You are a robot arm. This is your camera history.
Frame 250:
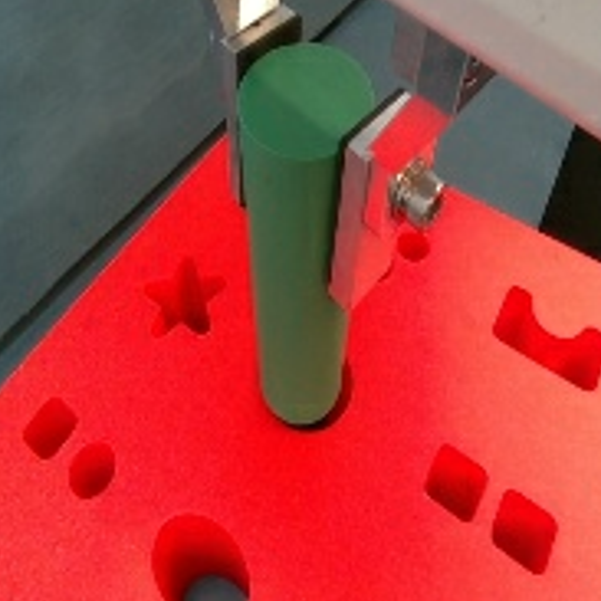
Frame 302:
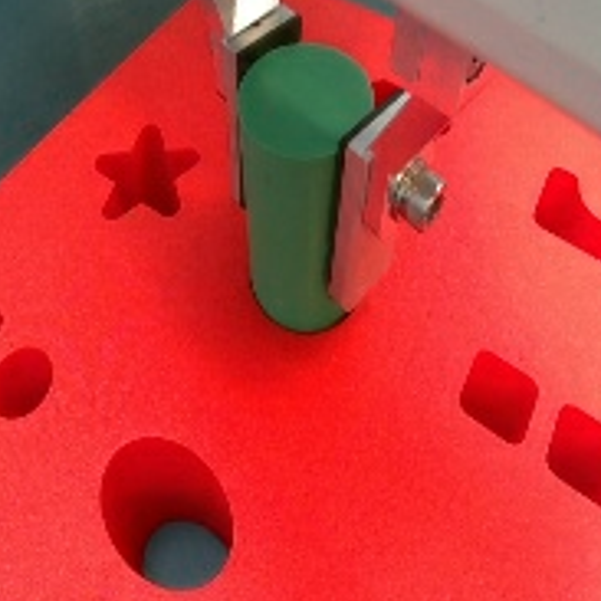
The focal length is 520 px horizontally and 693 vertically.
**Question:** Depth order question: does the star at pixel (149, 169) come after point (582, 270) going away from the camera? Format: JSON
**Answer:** {"answer": true}

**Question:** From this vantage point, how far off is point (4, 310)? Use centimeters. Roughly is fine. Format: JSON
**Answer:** {"answer_cm": 15}

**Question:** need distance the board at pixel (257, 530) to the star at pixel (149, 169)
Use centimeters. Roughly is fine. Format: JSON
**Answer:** {"answer_cm": 12}

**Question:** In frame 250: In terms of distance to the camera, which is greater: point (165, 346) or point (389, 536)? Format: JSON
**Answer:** {"answer": "point (165, 346)"}

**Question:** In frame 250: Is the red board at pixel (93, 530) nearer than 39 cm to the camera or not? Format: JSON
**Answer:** {"answer": true}

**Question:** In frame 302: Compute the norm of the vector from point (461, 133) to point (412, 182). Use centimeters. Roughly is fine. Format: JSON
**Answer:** {"answer_cm": 10}

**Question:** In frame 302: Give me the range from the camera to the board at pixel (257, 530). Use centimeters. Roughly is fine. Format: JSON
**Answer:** {"answer_cm": 13}

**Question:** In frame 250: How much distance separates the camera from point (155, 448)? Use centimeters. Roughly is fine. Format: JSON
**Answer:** {"answer_cm": 19}

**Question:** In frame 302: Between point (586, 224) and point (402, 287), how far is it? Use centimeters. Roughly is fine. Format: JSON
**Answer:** {"answer_cm": 7}

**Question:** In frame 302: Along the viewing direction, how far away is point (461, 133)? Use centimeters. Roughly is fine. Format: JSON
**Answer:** {"answer_cm": 20}

